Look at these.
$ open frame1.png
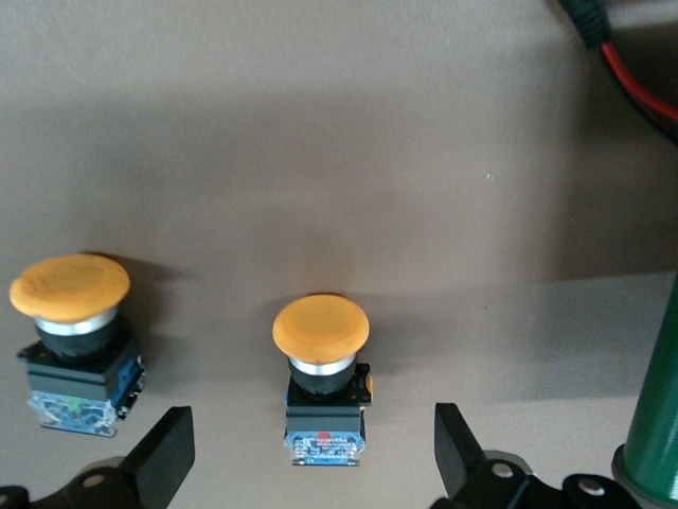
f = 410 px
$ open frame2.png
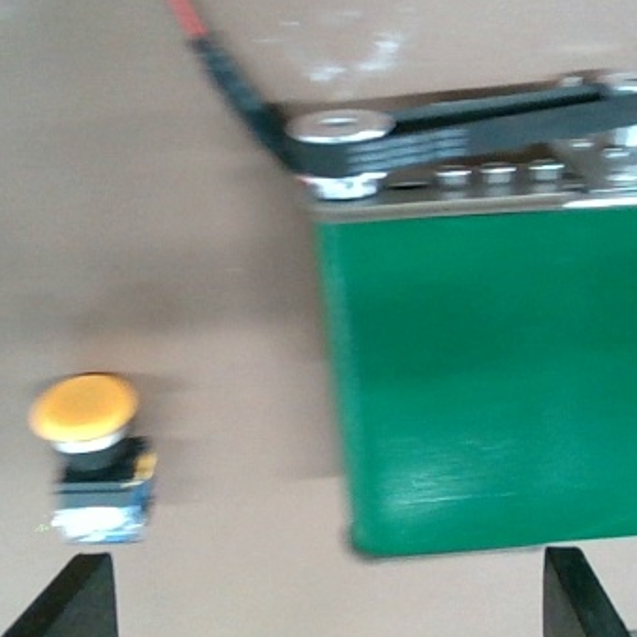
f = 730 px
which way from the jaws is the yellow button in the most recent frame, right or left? Left
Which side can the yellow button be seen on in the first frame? Left
